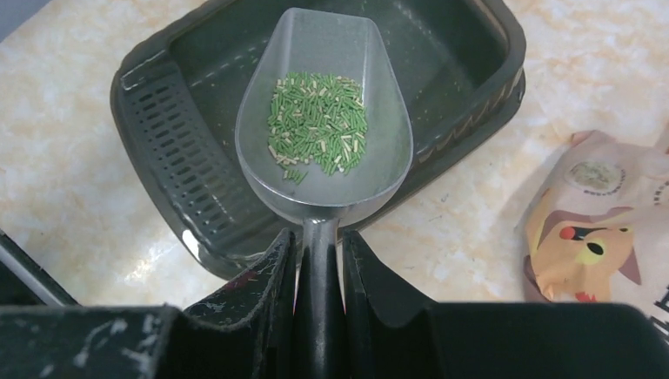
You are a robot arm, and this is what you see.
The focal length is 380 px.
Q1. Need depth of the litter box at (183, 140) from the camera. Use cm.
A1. The depth is 32.4 centimetres.

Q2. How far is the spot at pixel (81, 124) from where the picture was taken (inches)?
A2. Maybe 15.9 inches.

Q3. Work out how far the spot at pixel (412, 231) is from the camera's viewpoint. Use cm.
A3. The depth is 38.6 centimetres.

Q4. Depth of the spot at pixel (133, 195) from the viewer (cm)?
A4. It's about 38.8 centimetres away.

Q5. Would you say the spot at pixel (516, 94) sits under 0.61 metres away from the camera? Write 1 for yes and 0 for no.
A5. 1

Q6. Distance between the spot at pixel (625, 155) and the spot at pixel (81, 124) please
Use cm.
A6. 55.5 centimetres or so.

